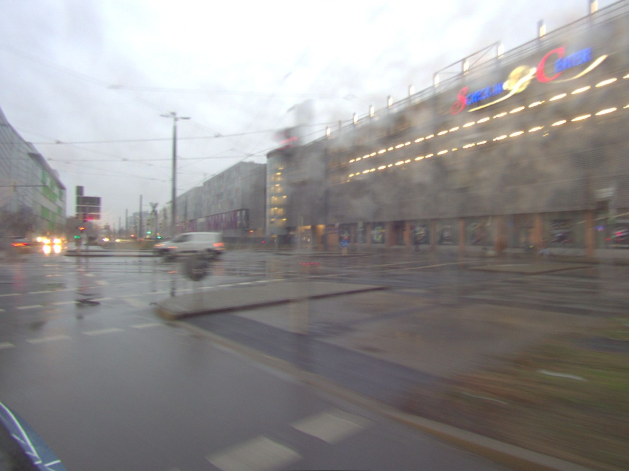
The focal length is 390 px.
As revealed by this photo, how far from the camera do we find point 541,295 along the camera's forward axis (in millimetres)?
10215

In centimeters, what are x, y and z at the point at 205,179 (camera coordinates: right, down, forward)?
(-1052, -525, 3852)

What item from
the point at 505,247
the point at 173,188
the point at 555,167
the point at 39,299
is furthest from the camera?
the point at 505,247

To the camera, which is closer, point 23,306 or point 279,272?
point 23,306

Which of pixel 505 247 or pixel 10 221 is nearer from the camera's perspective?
pixel 505 247

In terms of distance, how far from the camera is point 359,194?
72943mm

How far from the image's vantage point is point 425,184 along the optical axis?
187 feet

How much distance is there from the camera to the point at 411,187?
198 feet

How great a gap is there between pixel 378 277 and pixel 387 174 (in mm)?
51856

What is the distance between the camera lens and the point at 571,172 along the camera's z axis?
3875cm

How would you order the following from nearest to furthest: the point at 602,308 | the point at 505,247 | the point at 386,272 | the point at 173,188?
the point at 602,308, the point at 386,272, the point at 173,188, the point at 505,247

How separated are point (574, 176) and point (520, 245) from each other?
10721 mm

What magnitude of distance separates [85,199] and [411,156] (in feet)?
157

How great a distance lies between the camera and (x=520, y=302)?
862cm

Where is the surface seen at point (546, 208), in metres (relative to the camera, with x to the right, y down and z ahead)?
(25.05, -2.83, 41.17)

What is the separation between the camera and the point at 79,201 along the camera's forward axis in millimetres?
38334

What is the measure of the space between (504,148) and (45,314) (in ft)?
159

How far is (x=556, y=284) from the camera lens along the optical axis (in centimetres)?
1262

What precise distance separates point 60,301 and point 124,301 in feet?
5.51

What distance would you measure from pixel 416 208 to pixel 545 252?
23.8 meters

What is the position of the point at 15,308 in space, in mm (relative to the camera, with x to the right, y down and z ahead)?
(-6475, 1533, 8815)

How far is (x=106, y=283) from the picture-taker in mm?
13030

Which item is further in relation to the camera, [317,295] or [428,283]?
[428,283]
